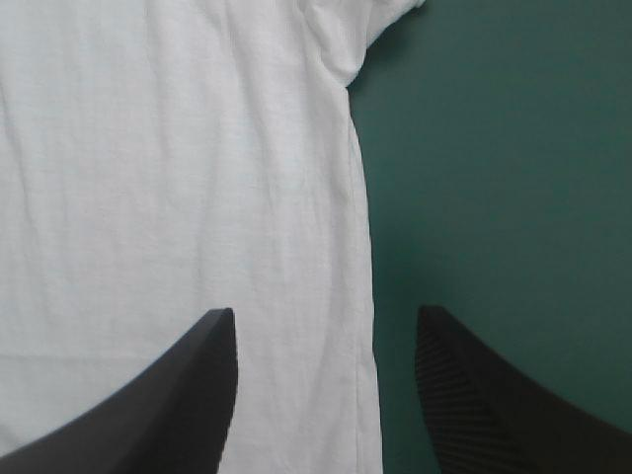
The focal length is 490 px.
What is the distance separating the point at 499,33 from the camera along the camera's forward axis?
286 millimetres

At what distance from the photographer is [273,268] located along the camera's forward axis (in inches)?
11.65

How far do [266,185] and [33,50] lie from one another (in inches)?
7.09

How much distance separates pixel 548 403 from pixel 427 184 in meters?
0.219

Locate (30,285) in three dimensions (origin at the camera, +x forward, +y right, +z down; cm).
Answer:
(31.6, -18.3, 4.6)

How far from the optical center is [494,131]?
11.20 inches

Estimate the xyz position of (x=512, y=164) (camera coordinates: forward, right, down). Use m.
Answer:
(0.282, 0.113, -0.029)

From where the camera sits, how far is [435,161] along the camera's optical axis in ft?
0.946

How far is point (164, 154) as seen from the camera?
0.311 m

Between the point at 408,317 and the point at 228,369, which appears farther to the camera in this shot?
the point at 408,317

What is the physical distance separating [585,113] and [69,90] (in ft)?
1.033

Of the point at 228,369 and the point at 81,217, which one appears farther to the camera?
the point at 81,217

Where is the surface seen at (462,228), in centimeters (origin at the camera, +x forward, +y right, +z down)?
(28.3, 8.6, 0.8)

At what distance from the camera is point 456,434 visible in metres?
0.092

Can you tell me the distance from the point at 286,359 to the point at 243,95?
0.164 m

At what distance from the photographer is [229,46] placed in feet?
1.009

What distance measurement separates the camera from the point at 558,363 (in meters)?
0.273

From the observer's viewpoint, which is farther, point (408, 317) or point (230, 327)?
point (408, 317)

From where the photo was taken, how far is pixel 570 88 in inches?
10.98

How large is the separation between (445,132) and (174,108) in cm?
16.9

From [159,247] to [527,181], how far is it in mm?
224
